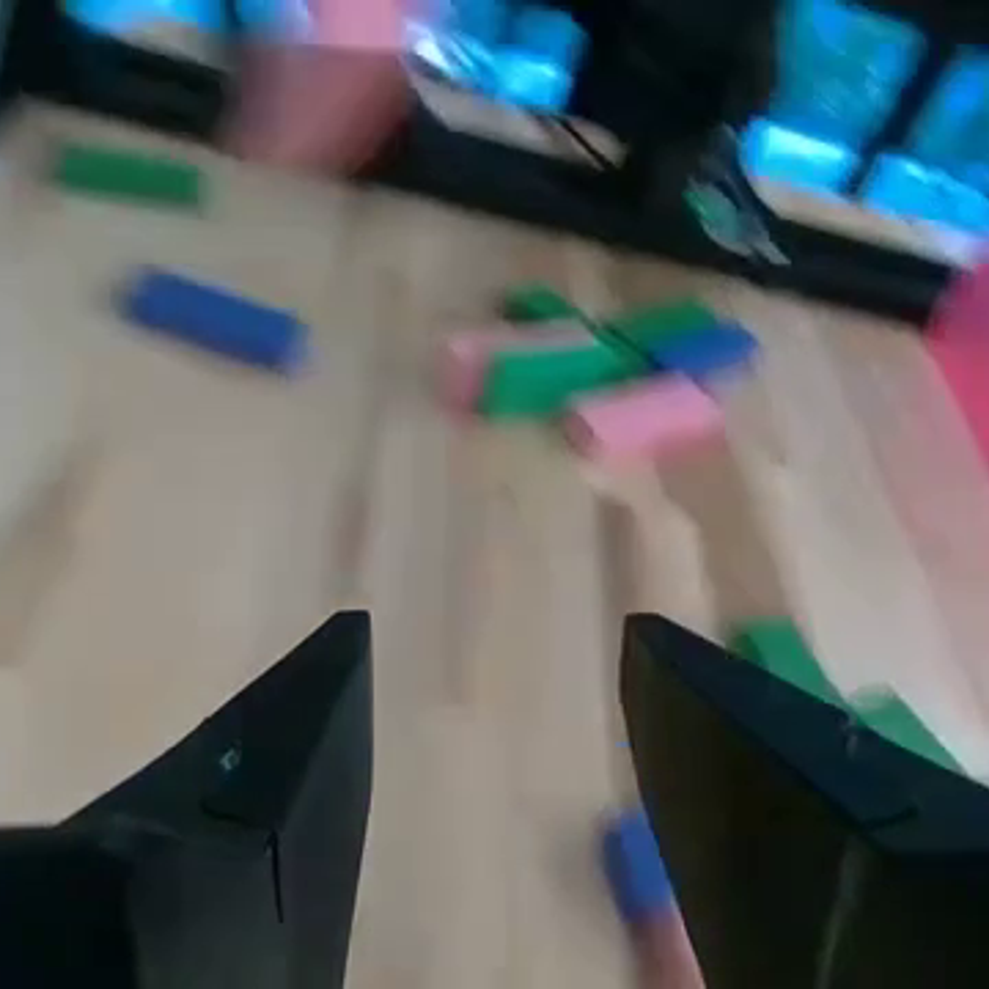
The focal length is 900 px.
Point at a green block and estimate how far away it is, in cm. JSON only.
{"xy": [133, 177], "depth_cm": 43.8}
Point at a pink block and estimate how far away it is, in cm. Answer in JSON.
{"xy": [627, 424], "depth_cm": 38.7}
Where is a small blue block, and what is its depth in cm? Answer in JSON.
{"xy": [633, 866], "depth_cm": 24.2}
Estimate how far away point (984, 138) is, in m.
3.012
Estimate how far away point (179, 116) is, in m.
0.496
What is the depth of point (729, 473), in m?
0.402
